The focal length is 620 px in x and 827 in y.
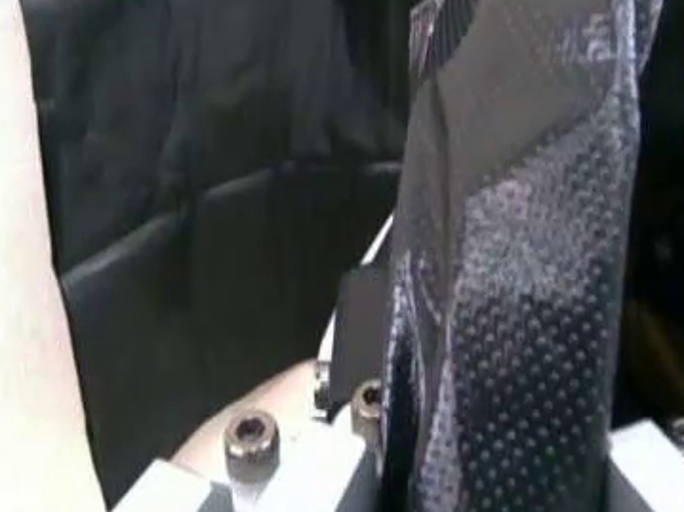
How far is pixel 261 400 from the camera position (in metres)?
0.435

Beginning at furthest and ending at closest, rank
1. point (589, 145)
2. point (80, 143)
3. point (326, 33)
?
point (326, 33), point (80, 143), point (589, 145)

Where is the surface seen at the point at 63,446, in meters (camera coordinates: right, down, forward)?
(-0.172, 0.089, 0.389)

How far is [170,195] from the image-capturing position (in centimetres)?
35.3

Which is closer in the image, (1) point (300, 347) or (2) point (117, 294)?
(2) point (117, 294)

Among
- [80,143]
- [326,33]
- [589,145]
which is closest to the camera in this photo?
[589,145]

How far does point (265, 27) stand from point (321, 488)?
12.89 inches

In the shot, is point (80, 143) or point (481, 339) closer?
point (481, 339)

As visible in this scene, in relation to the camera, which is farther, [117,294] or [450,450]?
[117,294]

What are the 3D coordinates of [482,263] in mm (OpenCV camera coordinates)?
(16, 1, 68)

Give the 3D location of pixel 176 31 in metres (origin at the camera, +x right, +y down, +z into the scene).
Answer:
(-0.089, -0.091, 0.336)

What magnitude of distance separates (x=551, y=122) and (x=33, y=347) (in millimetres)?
366

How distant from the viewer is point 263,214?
1.324ft

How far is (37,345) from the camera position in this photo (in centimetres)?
36.8

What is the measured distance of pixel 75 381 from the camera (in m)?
0.382

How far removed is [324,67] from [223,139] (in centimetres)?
7.3

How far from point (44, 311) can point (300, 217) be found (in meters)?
0.159

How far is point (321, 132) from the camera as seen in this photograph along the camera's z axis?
15.76 inches

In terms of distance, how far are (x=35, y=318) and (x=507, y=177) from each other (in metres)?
0.355

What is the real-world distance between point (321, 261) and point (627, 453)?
0.361 m

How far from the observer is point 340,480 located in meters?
0.070

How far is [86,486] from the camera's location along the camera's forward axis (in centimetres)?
40.3

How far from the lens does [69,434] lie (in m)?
0.389
